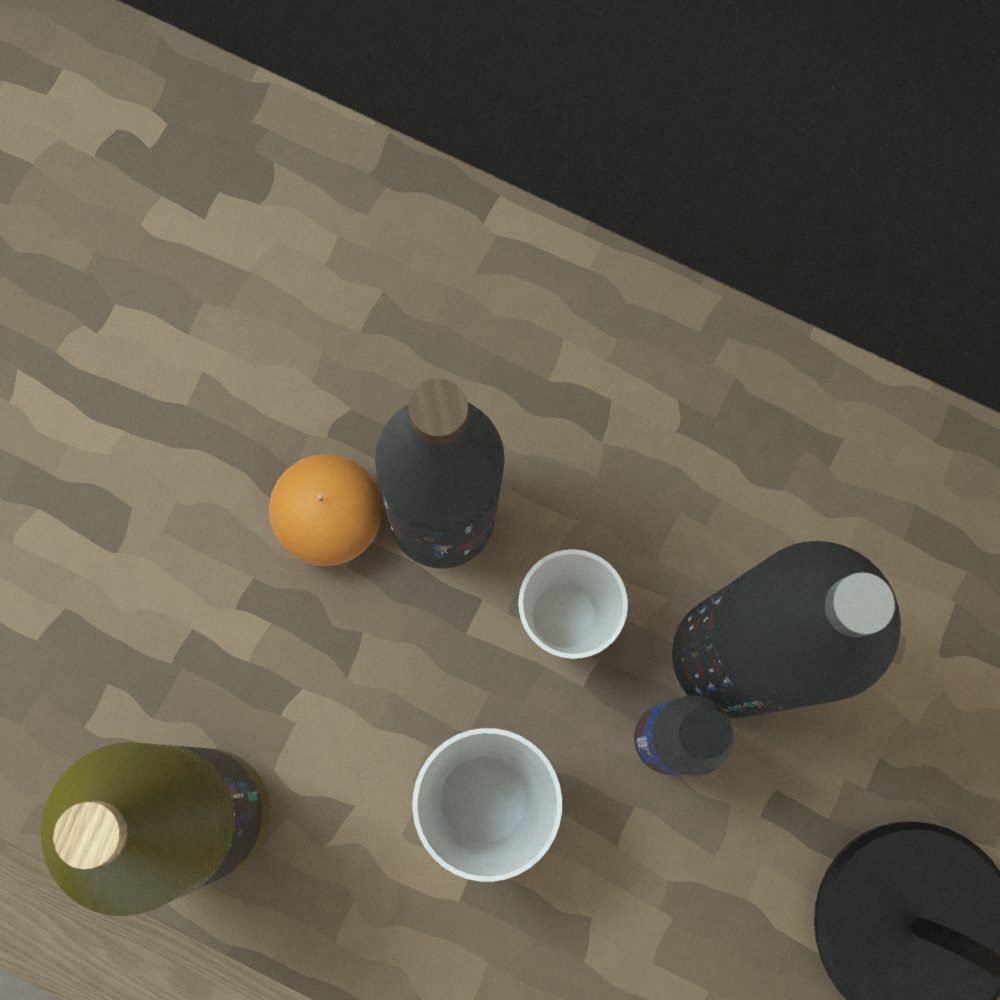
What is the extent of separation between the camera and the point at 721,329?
101.1cm

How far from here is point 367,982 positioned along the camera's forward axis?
35.87 inches

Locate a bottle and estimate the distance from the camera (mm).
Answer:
[151,824], 662 mm

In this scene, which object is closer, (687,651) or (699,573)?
(687,651)

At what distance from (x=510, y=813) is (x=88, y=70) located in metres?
0.641

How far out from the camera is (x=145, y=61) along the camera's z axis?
1.036 m

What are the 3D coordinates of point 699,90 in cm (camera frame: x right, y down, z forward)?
(17.3, -35.5, 117.0)

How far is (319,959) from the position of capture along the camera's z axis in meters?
0.913

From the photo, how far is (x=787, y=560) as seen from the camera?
0.728 meters

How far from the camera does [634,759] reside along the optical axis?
0.946 m

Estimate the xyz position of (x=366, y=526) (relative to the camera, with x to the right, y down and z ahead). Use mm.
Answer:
(-91, 18, 916)

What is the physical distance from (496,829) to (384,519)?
23.2 cm

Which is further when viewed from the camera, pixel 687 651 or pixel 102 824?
pixel 687 651

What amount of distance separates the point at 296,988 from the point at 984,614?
1.802ft

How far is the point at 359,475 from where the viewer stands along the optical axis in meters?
0.919

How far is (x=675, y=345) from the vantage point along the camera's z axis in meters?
1.007

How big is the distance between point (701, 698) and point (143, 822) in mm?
360
